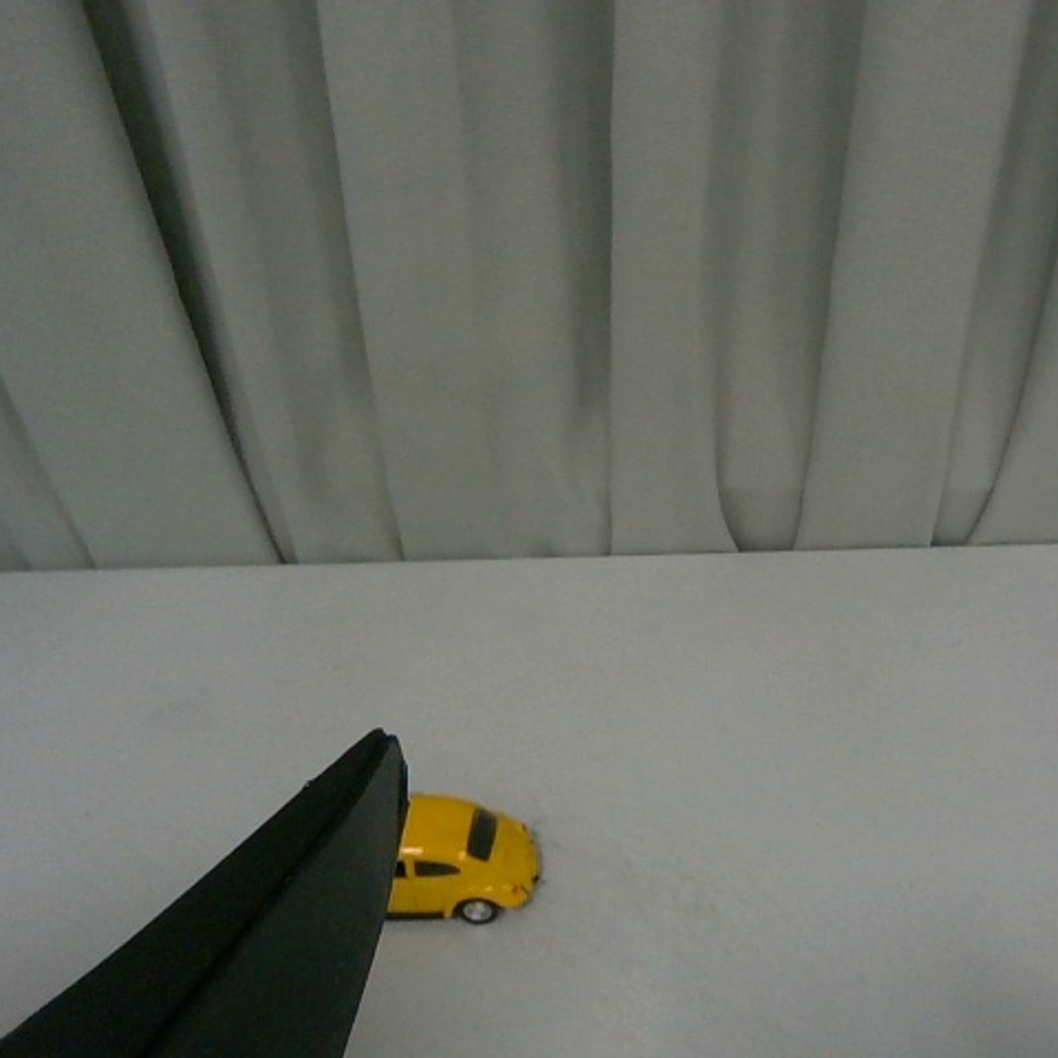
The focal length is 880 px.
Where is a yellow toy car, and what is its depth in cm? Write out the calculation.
Pixel: (468, 860)
Endpoints: (460, 918), (474, 806)
Size in pixels = √((474 - 460)² + (918 - 806)²) = 113 px
True size ≈ 4.6 cm
Depth = focal length × true size / size in pixels = 880 × 4.6 / 113 = 35.8 cm
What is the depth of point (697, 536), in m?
0.567
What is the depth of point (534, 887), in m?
0.391
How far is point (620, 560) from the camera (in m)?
0.625
